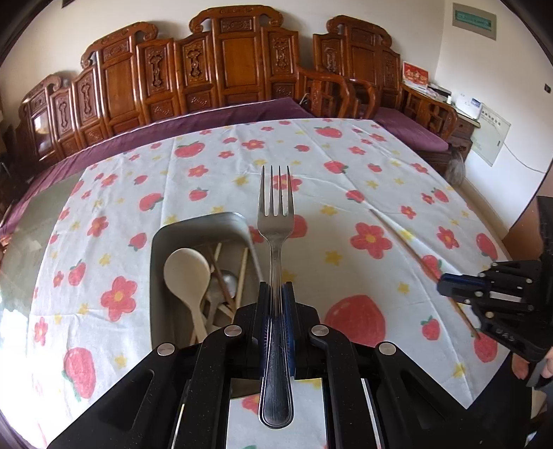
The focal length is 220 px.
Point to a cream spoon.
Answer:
(187,272)

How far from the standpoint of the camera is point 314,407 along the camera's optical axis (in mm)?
161

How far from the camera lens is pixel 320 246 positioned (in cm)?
30.2

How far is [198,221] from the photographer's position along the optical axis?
0.865ft

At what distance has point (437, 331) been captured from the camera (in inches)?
8.15

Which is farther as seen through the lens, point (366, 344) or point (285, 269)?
point (285, 269)

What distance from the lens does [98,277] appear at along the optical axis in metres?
0.249

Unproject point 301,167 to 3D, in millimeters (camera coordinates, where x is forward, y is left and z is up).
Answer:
(435, -52, 118)

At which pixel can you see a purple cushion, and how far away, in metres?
[213,118], 0.925 metres

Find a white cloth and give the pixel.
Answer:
(347, 164)

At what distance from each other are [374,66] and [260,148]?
1296 millimetres

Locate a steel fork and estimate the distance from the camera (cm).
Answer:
[275,213], 15.9 cm

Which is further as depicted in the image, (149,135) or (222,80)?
(222,80)

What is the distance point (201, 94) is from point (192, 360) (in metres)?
1.266

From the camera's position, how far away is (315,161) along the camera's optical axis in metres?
0.451

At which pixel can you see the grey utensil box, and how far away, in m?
(157, 241), 0.238 m

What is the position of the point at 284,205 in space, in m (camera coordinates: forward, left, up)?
(0.166, -0.006, 0.014)

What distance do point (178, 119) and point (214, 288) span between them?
1.047 m

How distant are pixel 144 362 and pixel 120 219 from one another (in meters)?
0.374

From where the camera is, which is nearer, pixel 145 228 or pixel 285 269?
pixel 285 269

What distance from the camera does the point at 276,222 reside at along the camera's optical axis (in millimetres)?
152

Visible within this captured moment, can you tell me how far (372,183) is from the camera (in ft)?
1.346
